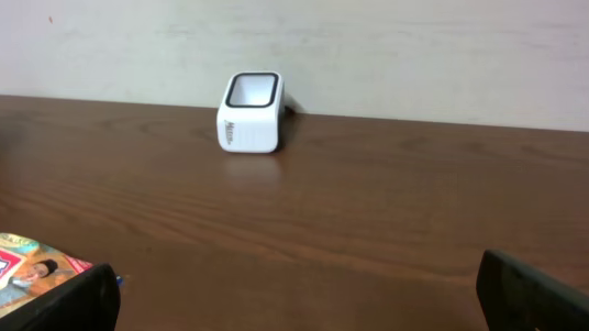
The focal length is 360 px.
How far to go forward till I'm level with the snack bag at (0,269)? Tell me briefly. Roughly 155 millimetres ahead of the tips.
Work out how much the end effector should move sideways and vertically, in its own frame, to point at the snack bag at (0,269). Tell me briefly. Shift 241 millimetres to the left and 135 millimetres down.
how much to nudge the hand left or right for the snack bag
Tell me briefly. Looks like 241 millimetres to the left.
